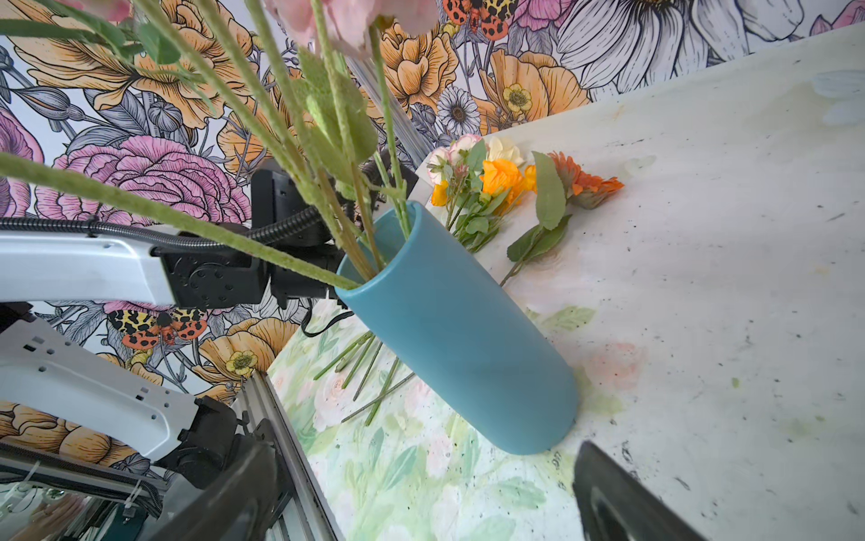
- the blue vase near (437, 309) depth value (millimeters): 167
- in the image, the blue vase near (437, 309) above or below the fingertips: above
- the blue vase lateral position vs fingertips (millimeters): 9 to the right
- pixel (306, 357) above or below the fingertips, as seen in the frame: above
